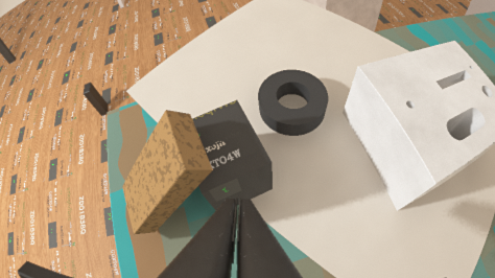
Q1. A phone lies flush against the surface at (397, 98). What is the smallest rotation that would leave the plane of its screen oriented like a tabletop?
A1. 0 degrees

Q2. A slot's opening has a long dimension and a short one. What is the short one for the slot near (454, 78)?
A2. 0.9 centimeters

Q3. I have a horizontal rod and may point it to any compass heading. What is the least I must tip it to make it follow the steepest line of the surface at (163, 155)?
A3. 44 degrees

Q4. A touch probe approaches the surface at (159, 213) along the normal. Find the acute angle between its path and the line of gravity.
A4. 90 degrees

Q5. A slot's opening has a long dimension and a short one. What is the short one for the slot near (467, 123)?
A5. 1.9 centimeters

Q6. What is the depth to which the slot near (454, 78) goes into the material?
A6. 1.2 centimeters

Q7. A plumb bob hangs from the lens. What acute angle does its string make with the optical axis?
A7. 30 degrees

